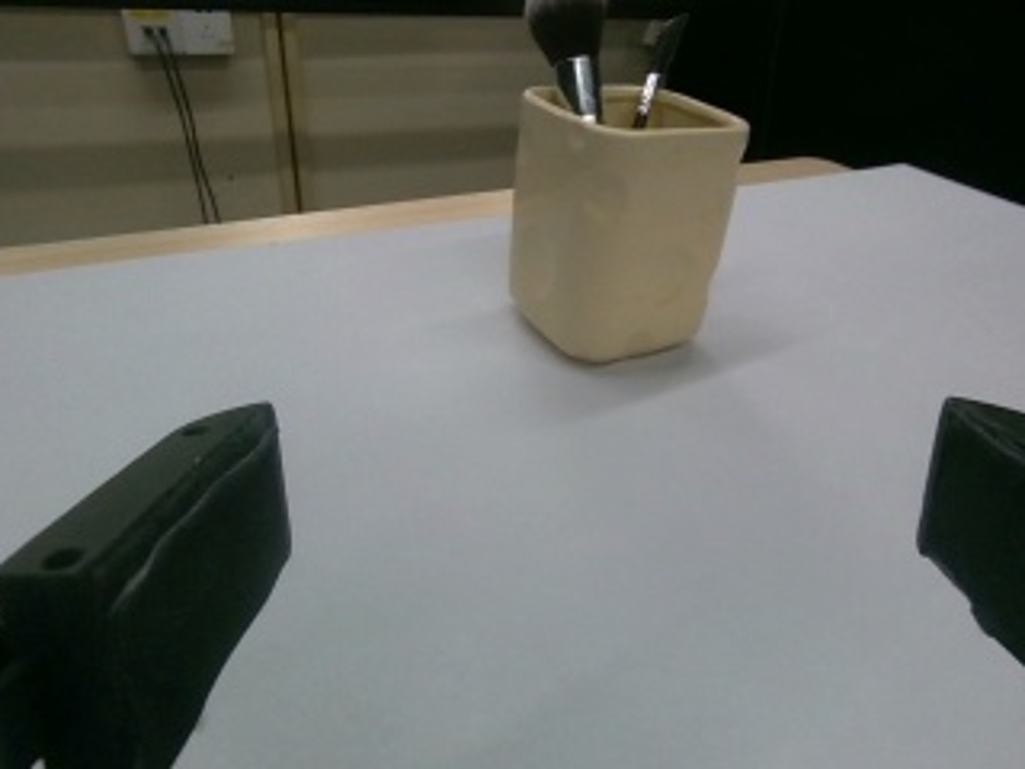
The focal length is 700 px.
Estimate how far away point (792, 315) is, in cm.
38.9
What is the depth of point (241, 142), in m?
1.362
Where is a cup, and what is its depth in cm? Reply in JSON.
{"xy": [626, 219], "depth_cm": 28.0}
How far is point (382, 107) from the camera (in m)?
1.494
